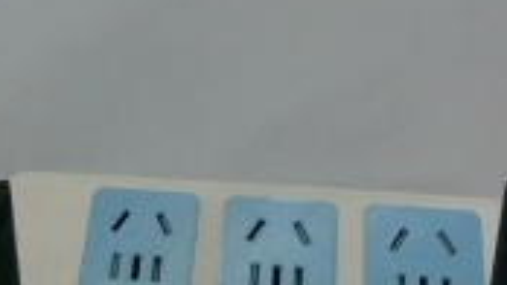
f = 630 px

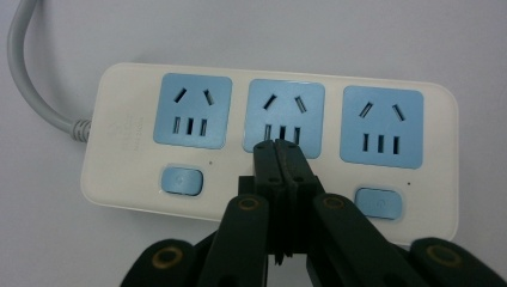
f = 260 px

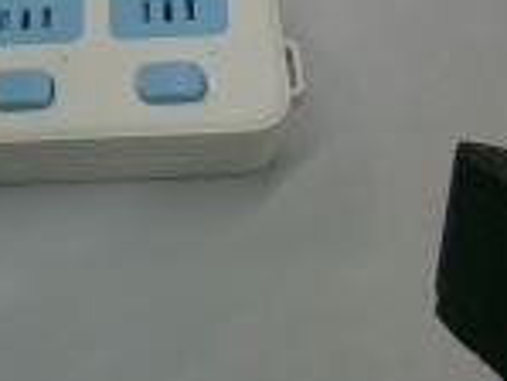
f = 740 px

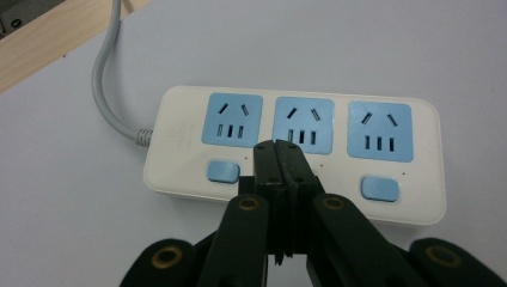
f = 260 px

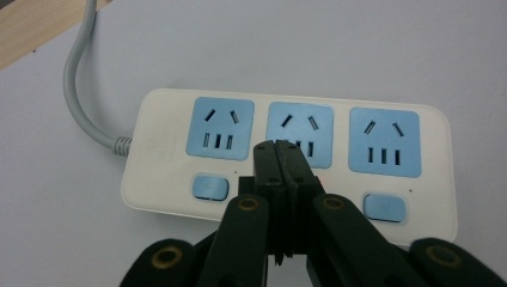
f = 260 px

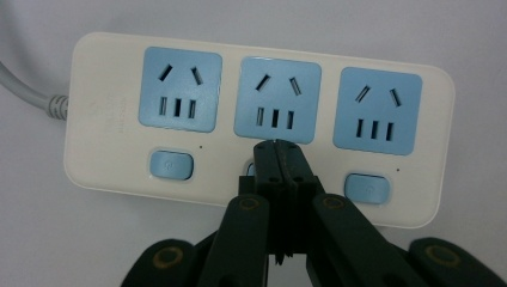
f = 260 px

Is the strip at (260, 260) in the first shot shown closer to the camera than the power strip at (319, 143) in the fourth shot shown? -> nope
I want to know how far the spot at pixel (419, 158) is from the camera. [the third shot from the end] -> 14cm
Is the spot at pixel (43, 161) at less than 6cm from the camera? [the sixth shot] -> nope
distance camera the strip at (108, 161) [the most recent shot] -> 11cm
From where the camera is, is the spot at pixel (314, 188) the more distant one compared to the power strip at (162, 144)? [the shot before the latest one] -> nope
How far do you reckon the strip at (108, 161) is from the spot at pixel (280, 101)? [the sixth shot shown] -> 8cm
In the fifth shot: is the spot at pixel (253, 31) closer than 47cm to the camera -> yep
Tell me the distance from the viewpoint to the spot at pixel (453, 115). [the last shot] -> 14cm
